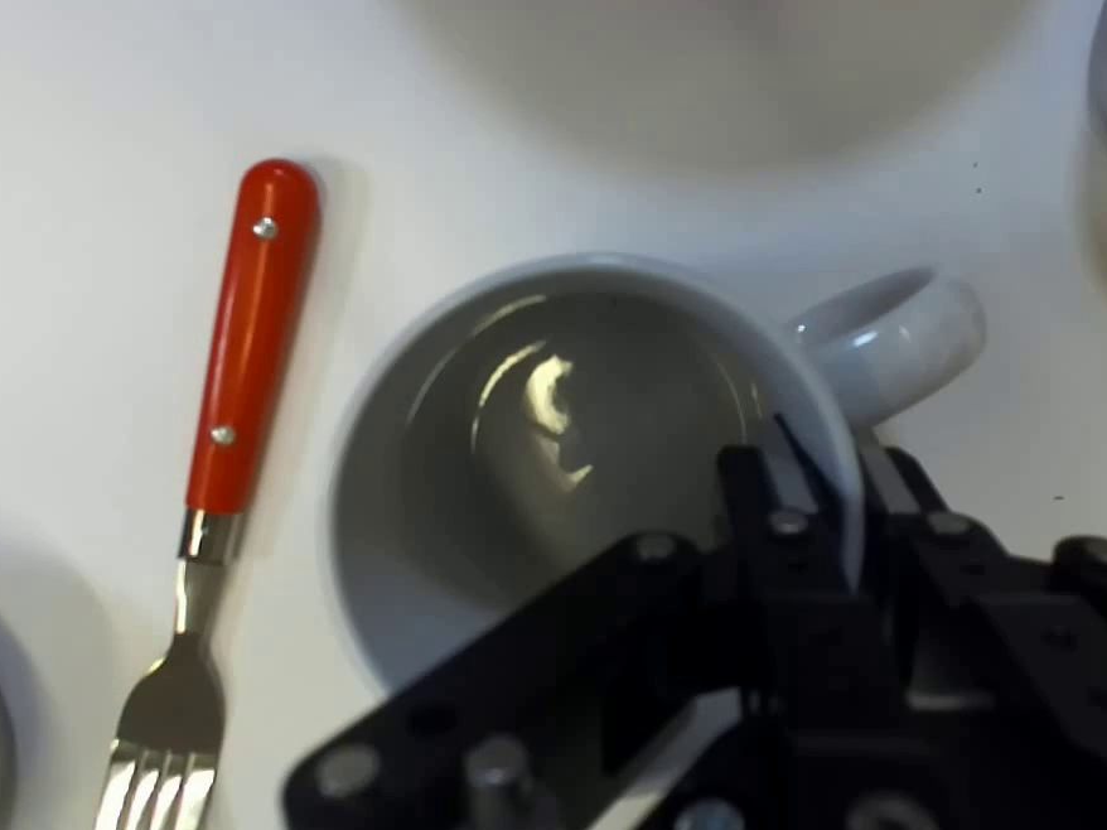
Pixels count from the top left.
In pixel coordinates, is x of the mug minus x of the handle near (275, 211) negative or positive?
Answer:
positive
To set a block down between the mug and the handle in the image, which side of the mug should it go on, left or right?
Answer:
left
